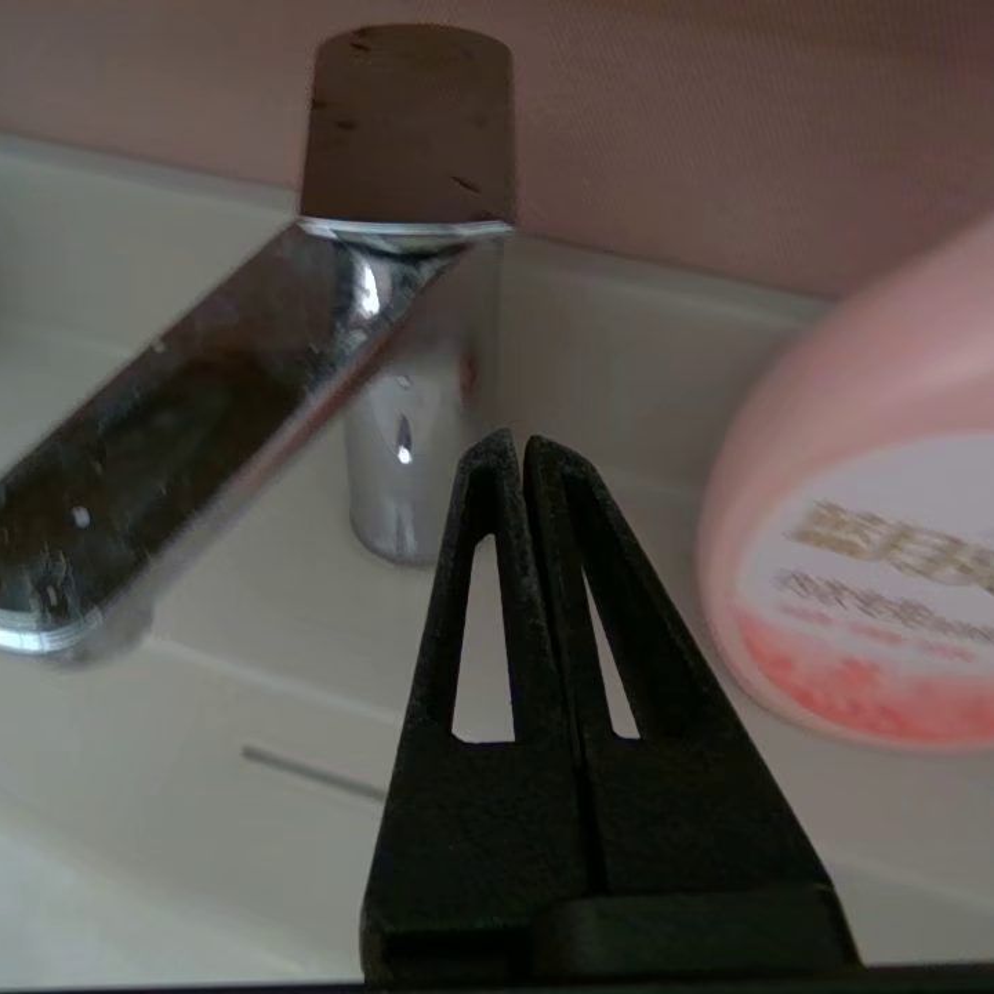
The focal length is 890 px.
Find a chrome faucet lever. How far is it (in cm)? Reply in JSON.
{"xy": [345, 322], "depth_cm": 19.2}
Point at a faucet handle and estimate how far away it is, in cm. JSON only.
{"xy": [407, 170], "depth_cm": 17.5}
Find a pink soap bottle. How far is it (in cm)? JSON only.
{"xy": [985, 478], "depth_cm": 17.6}
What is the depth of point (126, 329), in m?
0.344
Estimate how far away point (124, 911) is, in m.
0.330
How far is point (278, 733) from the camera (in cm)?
27.9
